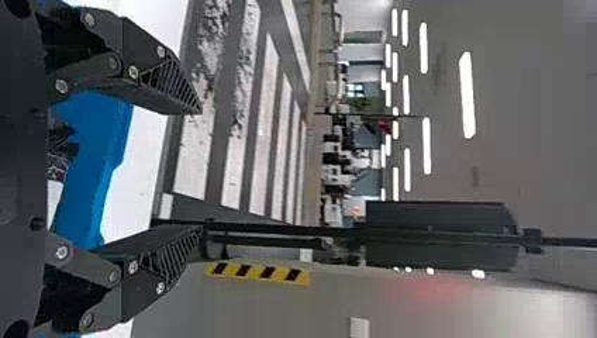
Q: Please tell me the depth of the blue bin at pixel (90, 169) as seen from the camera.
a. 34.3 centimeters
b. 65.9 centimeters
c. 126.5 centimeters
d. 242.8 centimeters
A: a
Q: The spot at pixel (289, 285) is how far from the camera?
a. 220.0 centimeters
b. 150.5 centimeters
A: a
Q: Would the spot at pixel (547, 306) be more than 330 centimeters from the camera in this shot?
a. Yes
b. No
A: b
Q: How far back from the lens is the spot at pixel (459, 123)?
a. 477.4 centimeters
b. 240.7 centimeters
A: a
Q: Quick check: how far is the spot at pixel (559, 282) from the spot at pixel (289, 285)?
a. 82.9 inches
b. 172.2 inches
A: a
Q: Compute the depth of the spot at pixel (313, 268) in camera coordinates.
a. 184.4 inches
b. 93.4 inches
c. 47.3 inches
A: b
